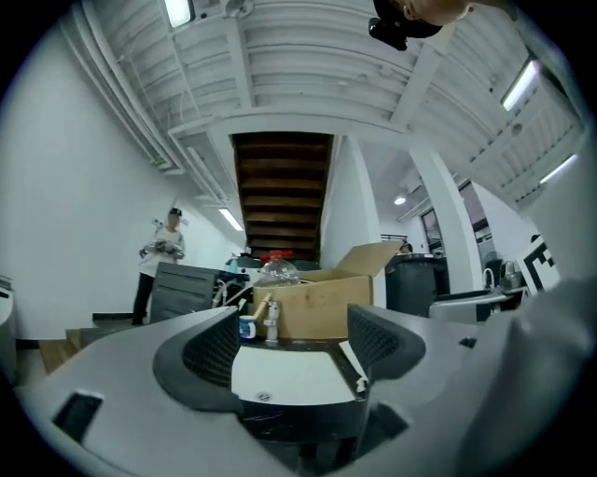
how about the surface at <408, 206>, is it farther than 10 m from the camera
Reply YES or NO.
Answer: NO
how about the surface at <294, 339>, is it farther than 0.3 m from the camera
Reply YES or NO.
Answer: YES
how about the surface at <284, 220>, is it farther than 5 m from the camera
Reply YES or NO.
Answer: NO
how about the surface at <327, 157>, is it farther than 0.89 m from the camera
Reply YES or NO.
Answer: YES
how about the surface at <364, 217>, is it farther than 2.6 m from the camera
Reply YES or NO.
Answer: NO
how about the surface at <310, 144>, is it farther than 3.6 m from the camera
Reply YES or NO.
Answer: NO
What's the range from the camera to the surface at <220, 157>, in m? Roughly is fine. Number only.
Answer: 1.7
